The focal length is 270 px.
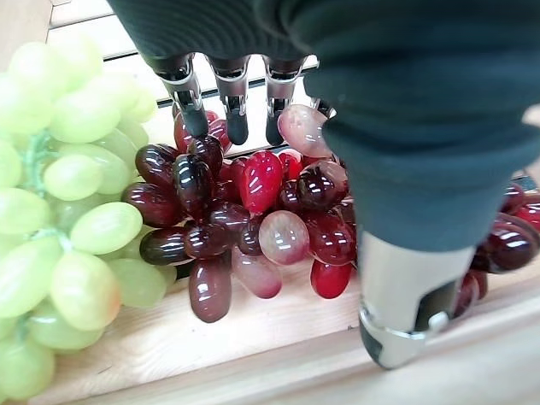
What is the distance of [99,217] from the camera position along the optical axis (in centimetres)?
13.4

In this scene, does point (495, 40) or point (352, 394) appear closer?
point (495, 40)

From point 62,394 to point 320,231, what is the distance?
0.20m

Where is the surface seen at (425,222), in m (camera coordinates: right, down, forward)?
(0.035, 0.005, 0.060)

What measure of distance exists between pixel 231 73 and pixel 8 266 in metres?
0.14

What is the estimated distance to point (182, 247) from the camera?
0.503 feet

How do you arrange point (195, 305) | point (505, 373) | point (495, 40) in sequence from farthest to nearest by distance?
point (195, 305) → point (505, 373) → point (495, 40)

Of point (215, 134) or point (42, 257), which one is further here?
point (215, 134)

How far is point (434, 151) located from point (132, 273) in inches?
6.21

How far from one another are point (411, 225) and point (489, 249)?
93mm

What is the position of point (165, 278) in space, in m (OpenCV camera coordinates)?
(-0.067, 0.049, 0.171)

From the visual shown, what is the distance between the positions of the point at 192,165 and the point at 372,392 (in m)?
0.14

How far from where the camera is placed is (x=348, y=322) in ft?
0.57

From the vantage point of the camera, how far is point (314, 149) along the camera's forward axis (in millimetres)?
159

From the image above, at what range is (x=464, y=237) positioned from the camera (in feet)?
0.20

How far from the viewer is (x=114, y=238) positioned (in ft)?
0.45

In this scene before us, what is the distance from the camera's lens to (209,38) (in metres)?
0.08

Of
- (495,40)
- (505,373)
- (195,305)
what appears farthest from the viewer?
(195,305)

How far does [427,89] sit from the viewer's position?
0.05m

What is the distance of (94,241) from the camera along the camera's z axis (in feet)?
0.44

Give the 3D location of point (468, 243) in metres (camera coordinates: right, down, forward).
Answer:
(0.048, 0.010, 0.063)

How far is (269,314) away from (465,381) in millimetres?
110

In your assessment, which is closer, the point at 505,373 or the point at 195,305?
the point at 505,373
